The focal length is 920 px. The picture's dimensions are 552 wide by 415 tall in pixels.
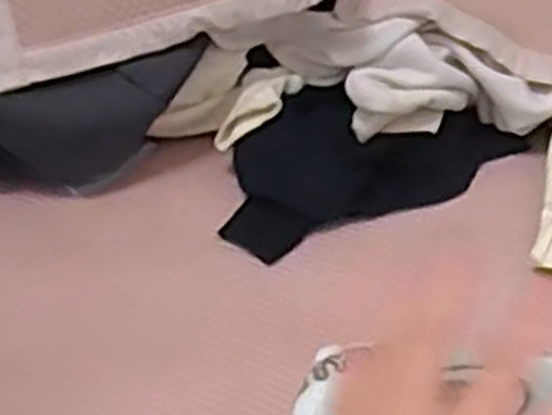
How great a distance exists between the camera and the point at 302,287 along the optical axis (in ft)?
2.501

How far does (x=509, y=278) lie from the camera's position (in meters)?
0.732

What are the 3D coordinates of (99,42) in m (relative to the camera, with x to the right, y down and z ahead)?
(-0.151, -0.143, 0.810)

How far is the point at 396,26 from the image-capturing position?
0.806m

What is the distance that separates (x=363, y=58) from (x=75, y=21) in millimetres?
252

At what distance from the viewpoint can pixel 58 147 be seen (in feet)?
2.872

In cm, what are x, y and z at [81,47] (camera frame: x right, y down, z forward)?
(-16.6, -13.8, 81.0)

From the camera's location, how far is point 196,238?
81.2cm

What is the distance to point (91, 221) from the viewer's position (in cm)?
85.2

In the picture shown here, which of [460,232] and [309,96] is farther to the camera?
[309,96]

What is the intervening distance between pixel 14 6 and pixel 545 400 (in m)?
0.641

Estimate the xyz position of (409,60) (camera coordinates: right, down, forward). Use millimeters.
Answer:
(120, -133, 816)

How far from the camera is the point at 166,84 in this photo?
847 mm

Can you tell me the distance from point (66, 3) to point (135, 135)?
0.135 m

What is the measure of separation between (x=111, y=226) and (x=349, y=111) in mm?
235

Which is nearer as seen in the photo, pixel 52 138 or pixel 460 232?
pixel 460 232

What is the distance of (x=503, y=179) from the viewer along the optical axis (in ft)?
2.695

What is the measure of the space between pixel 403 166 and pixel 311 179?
8.4 cm

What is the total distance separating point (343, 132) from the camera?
84.6cm

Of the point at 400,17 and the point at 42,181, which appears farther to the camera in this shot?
the point at 42,181

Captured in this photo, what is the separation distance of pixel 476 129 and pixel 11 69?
0.419 metres
